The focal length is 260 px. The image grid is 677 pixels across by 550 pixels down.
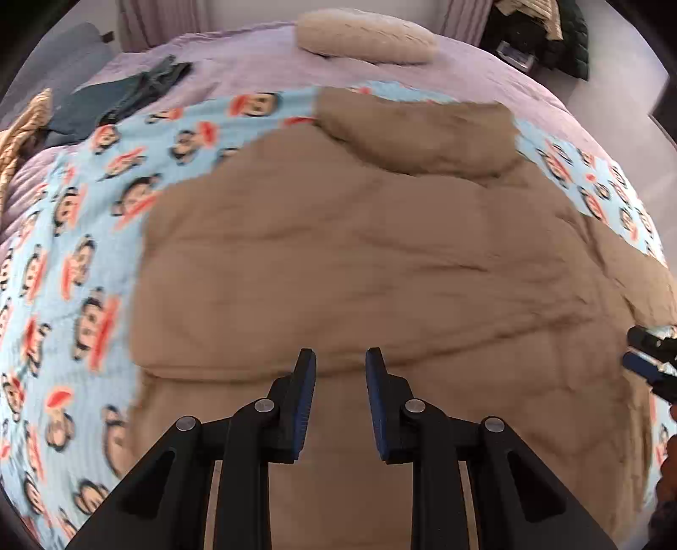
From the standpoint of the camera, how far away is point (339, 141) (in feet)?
0.721

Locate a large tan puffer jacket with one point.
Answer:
(381, 253)

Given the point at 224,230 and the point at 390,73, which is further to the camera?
the point at 390,73

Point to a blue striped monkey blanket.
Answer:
(63,275)

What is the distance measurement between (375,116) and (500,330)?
0.702ft

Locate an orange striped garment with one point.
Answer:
(21, 135)

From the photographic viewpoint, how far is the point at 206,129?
0.868ft

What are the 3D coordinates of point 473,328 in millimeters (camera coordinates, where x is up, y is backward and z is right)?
(-28, -162, 92)

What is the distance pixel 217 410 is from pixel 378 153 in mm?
240

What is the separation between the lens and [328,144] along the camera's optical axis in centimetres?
21.4

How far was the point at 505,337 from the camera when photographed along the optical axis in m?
0.163

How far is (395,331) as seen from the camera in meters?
0.156

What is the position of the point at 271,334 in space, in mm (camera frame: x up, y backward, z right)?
(-28, -152, -42)

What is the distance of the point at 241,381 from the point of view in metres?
0.145

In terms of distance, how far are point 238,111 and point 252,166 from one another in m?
0.183

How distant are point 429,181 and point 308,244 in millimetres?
125

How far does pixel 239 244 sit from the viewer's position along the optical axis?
0.170 metres

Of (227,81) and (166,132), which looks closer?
(166,132)

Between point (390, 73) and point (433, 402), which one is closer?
point (433, 402)

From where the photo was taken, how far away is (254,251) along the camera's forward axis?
0.169 metres

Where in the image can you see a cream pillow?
(363, 38)
